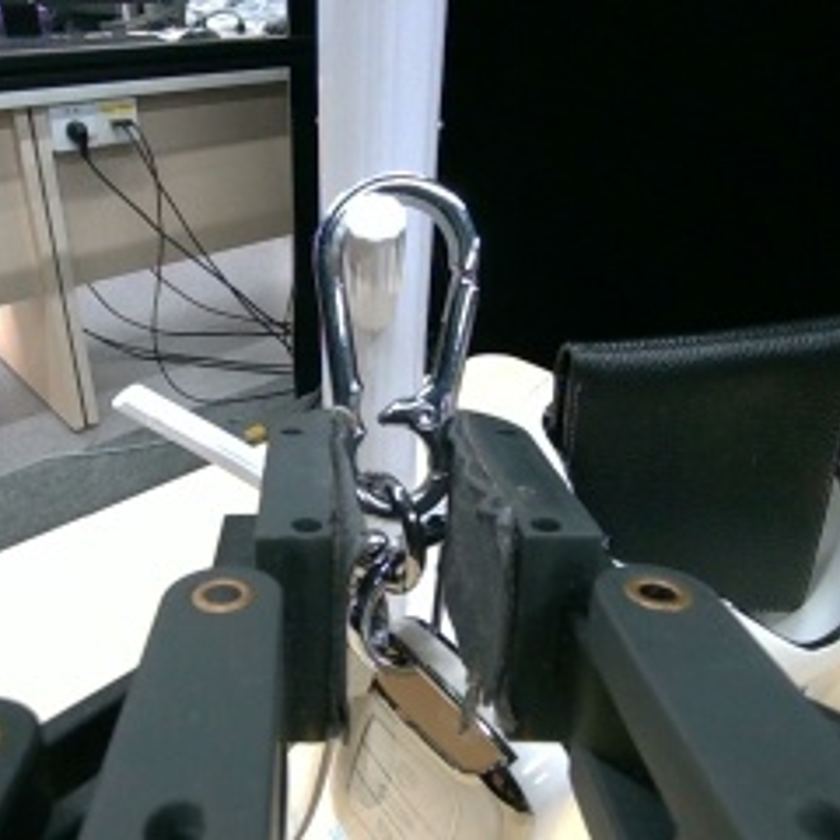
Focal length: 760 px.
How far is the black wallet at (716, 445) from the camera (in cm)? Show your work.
True size ≈ 10.0 cm
Edge pixels: (550, 408), (833, 471)
Size in pixels = √((833 − 550)² + (471 − 408)²) = 290 px
Distance from the camera = focal length × true size ÷ size in pixels = 760 × 10.0 ÷ 290 = 26.2 cm
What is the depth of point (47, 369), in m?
1.70
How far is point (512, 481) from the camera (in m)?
0.09
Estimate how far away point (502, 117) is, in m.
1.01
